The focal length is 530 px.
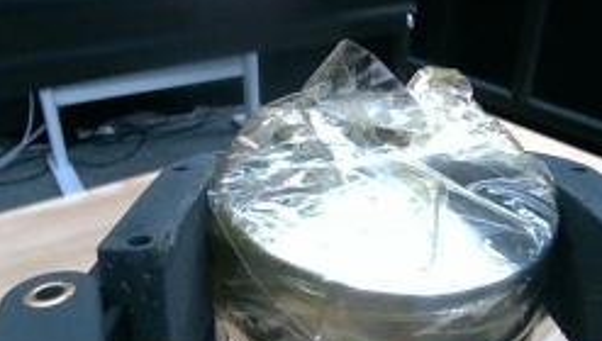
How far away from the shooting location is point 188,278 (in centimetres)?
8.0

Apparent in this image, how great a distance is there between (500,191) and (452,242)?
0.056ft

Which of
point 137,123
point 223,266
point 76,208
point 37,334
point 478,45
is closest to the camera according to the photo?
point 37,334

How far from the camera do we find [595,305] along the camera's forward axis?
0.077 meters

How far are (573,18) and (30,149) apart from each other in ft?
6.232

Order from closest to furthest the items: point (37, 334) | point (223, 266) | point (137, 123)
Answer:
1. point (37, 334)
2. point (223, 266)
3. point (137, 123)

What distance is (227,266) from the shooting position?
3.24 inches

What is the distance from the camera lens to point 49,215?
49.4 cm

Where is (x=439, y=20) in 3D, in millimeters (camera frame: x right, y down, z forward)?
(399, -430, 1498)

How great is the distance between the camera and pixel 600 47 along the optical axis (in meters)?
1.231

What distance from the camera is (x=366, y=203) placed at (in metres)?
0.080

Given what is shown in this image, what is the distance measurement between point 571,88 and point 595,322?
141.8 cm

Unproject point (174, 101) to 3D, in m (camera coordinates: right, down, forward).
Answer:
(-0.547, -0.302, 2.312)

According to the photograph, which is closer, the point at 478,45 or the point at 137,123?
the point at 478,45

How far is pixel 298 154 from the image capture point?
0.092 meters

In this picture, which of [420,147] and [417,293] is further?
[420,147]

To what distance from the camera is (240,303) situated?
8.0 centimetres

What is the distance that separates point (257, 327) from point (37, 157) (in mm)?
2157

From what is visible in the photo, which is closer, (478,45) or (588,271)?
(588,271)

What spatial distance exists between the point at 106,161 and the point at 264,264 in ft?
6.462

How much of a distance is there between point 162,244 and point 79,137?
221.7 cm

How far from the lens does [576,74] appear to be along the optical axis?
1.300 meters

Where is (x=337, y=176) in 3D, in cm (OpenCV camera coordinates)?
(0.6, 0.1, 8.6)
